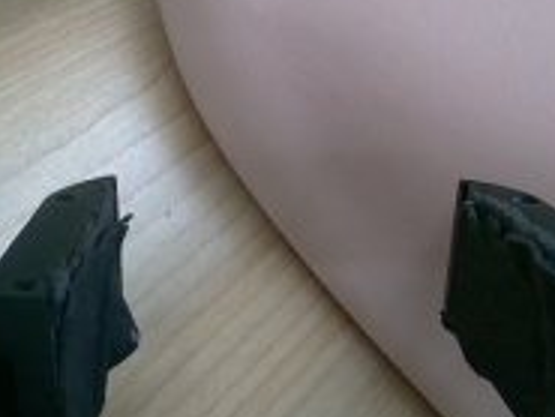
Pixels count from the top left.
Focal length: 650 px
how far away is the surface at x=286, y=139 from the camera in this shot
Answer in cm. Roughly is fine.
~13 cm
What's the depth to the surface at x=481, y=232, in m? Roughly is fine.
~0.09 m
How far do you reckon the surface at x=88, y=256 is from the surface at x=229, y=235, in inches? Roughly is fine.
~3 in
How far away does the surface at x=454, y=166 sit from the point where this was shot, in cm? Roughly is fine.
~10 cm
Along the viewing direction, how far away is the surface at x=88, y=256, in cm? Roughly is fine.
~8 cm
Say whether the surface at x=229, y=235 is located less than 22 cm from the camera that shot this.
yes
